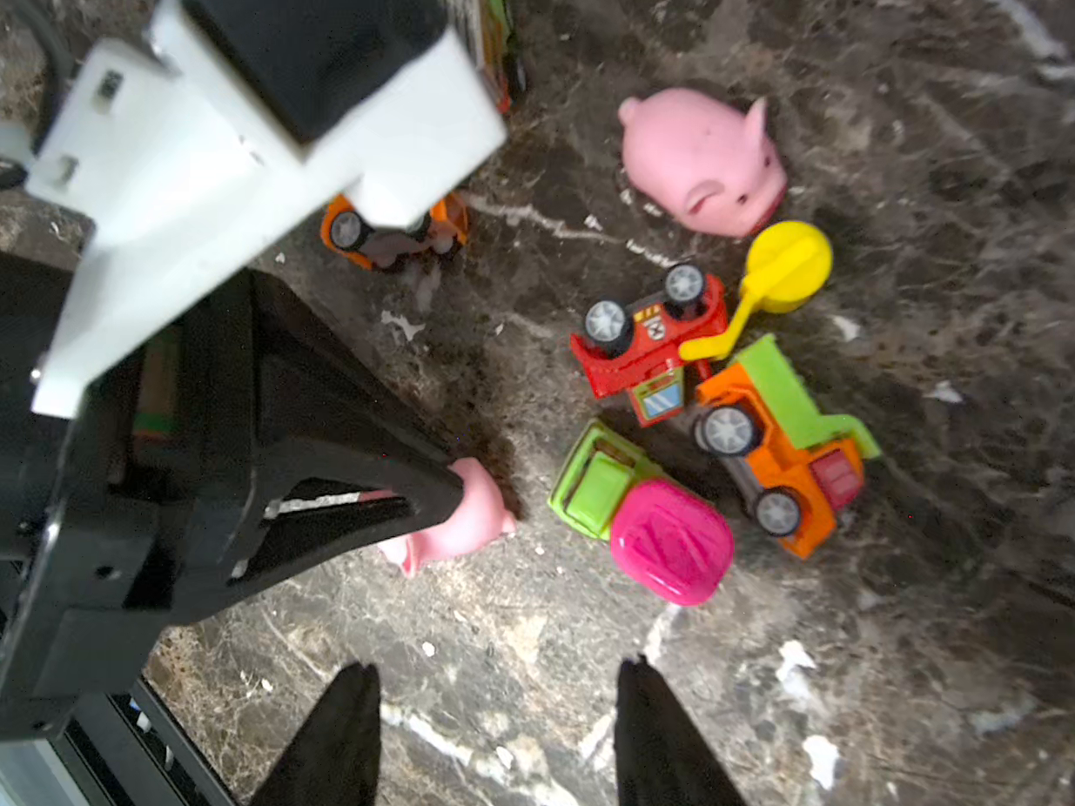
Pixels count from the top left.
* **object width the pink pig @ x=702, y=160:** 0.044 m.
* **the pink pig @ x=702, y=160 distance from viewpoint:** 0.161 m.
